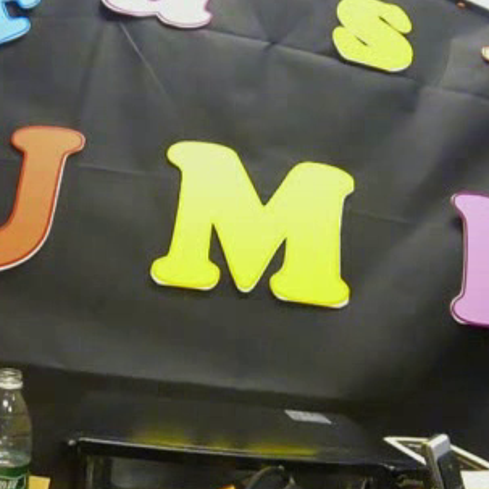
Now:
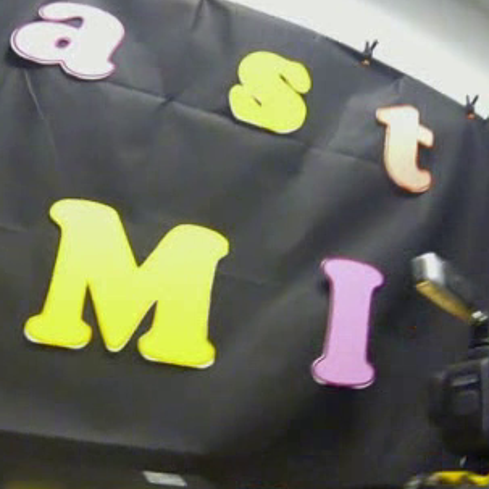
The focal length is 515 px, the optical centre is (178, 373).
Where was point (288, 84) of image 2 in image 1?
[389, 25]
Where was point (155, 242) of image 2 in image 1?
[278, 181]
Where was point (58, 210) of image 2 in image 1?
[176, 153]
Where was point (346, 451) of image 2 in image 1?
[488, 394]
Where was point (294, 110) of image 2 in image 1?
[400, 49]
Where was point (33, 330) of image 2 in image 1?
[159, 272]
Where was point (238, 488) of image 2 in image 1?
[382, 429]
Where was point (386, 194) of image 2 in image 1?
out of view
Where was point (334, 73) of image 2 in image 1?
[432, 15]
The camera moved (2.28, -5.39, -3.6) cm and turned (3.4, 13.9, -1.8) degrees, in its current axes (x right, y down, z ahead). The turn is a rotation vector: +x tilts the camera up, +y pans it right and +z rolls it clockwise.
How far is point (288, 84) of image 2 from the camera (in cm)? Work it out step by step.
Match in image 1: (389, 25)
Lens distortion: too large to triangulate
Depth: about 95.1 cm
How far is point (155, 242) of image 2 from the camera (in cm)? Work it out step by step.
Match in image 1: (278, 181)
Lens distortion: too large to triangulate
Depth: about 87.7 cm
